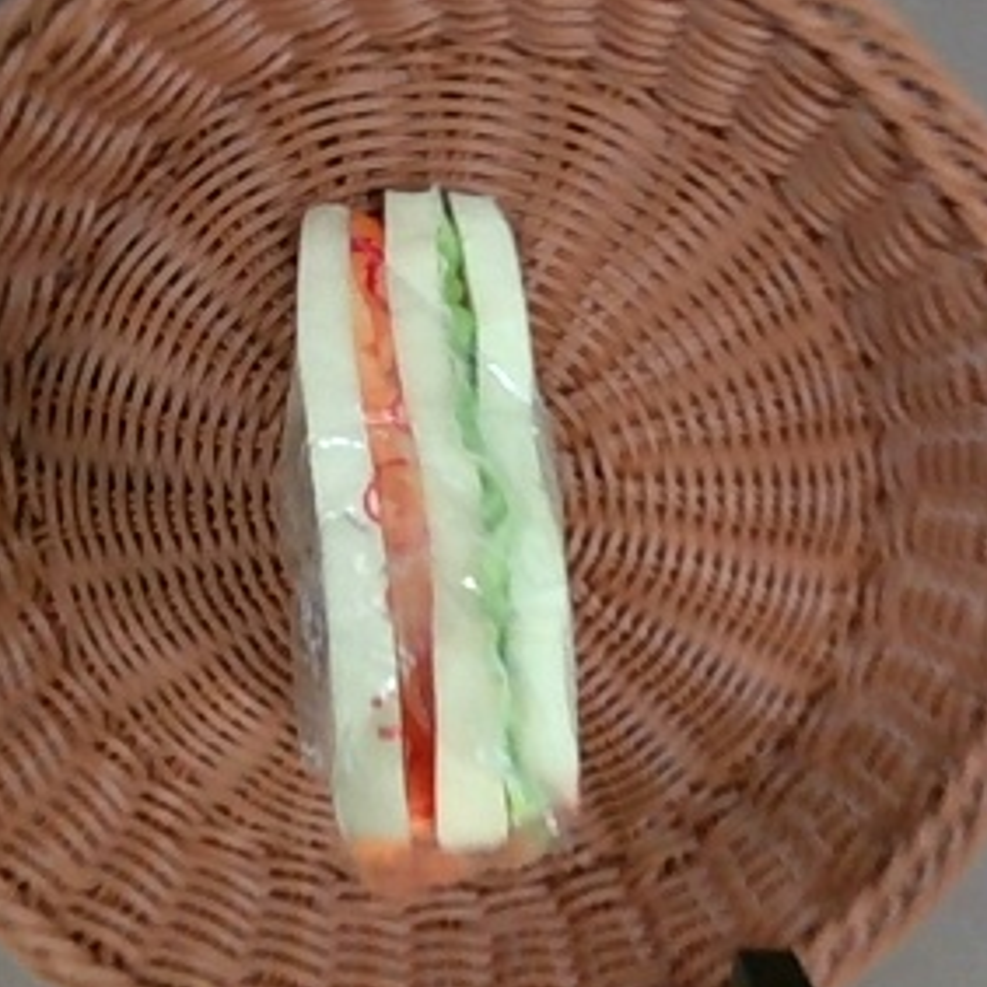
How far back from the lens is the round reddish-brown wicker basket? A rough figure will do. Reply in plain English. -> In camera coordinates, the round reddish-brown wicker basket has a depth of 341 millimetres.
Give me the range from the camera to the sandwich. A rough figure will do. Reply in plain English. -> The distance from the camera to the sandwich is 257 millimetres.
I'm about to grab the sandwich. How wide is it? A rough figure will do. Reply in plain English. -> The sandwich is roughly 51 millimetres across.
